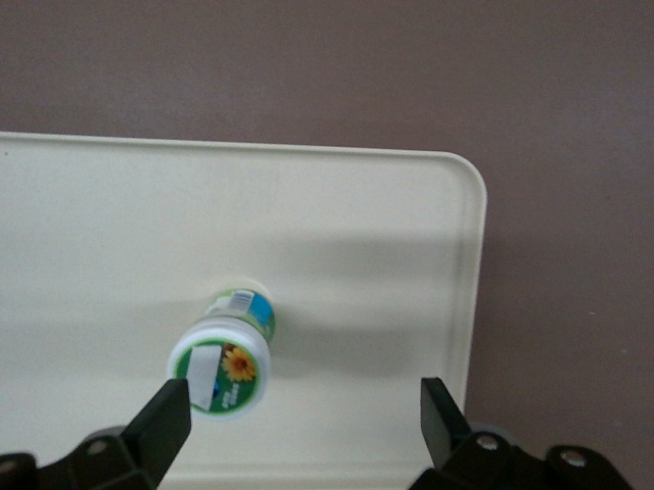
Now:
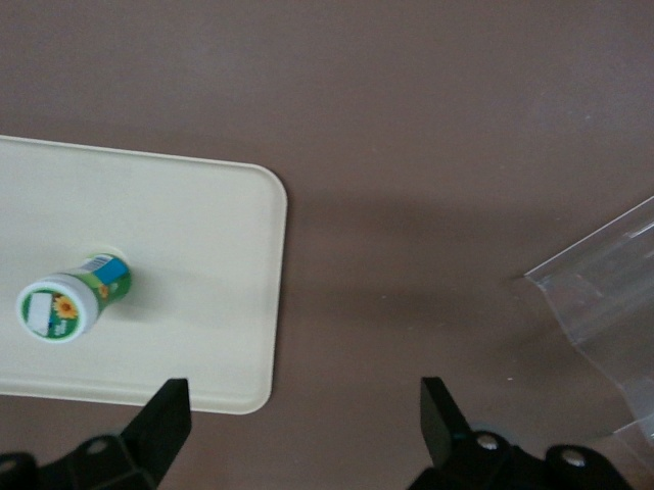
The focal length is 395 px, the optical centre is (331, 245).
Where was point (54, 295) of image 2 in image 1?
[224, 347]
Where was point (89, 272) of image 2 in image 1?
[244, 312]
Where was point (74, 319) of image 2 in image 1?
[250, 380]
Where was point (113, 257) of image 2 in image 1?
[254, 293]
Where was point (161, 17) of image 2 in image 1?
out of view
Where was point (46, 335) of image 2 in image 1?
[209, 409]
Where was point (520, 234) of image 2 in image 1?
out of view
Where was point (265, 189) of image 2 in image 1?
[452, 185]
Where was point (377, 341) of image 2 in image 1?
[584, 371]
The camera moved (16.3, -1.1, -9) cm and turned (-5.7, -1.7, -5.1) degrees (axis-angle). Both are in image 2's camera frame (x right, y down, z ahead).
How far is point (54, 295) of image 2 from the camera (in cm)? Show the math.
Same point in image 1: (224, 347)
Lens distortion: small
Corrected for the turn = (224, 347) rotated by (5.7, 1.7, 5.1) degrees = (232, 296)
Parallax in x = 232 - 54 = 178 px
Pixels from centre = 232 - 331 = -99 px
Depth = (focal length * move right - pixels from centre * move ahead) / parallax = (395 * 16.3 - (-99) * (-9)) / 178 = (6438.5 - 891) / 178 = 5547.5 / 178 = 31.2 cm
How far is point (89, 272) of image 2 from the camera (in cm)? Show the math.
Same point in image 1: (244, 312)
Lens distortion: small
Corrected for the turn = (244, 312) rotated by (5.7, 1.7, 5.1) degrees = (253, 265)
Parallax in x = 253 - 89 = 164 px
Pixels from centre = 253 - 331 = -78 px
Depth = (focal length * move right - pixels from centre * move ahead) / parallax = (395 * 16.3 - (-78) * (-9)) / 164 = (6438.5 - 702) / 164 = 5736.5 / 164 = 35.0 cm
